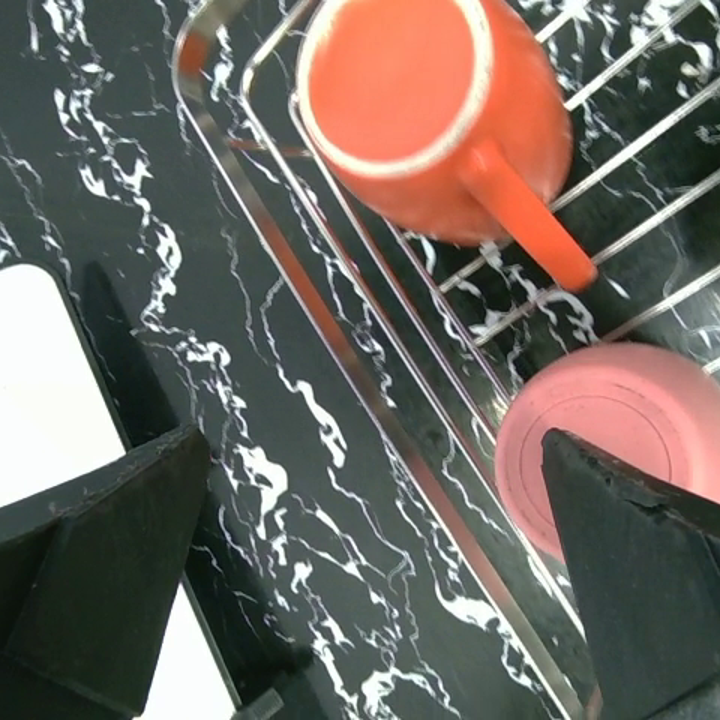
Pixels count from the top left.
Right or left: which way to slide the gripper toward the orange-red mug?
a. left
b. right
b
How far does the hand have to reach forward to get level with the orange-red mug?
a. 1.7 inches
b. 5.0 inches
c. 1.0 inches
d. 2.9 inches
d
